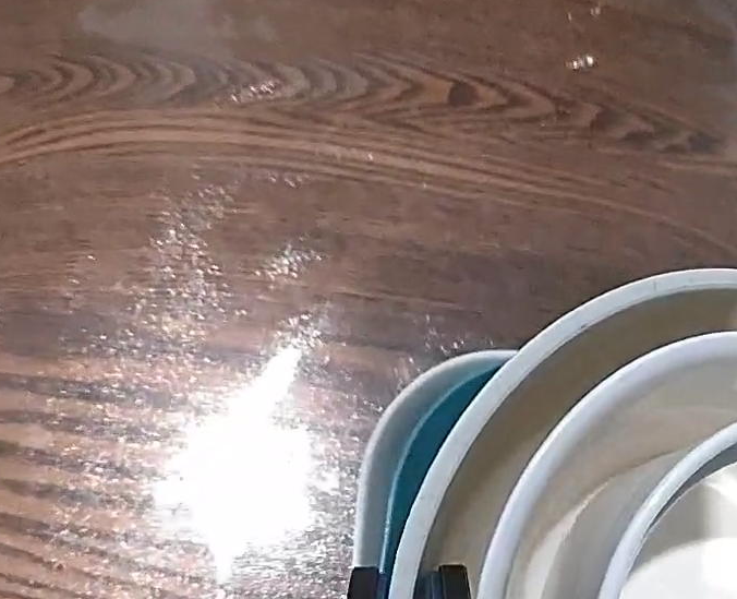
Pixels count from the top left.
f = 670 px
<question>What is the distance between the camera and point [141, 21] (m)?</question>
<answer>It's about 0.269 m away.</answer>
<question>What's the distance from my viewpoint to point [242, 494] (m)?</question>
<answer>About 0.182 m.</answer>
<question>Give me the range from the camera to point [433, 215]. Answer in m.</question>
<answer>It's roughly 0.226 m from the lens.</answer>
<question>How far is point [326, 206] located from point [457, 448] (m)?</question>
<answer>approx 0.131 m</answer>
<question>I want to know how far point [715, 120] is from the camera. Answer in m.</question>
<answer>Its depth is about 0.259 m.</answer>
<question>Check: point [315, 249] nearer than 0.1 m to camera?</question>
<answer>Nope.</answer>
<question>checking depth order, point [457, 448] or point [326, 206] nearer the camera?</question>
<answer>Going with point [457, 448].</answer>
